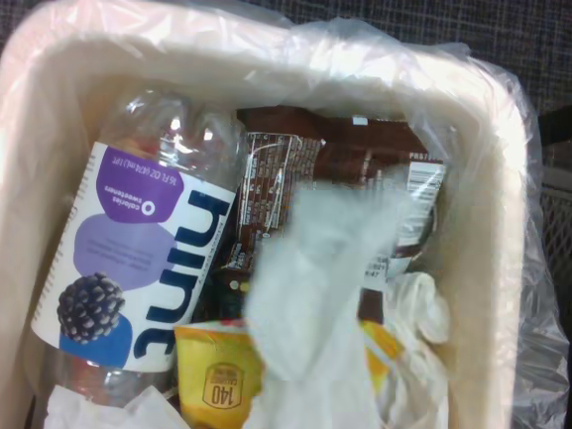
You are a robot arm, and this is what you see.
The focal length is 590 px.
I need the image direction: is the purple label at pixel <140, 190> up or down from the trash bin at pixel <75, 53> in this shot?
Down
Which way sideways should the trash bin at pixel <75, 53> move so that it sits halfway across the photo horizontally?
Right
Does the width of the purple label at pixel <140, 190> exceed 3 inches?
No
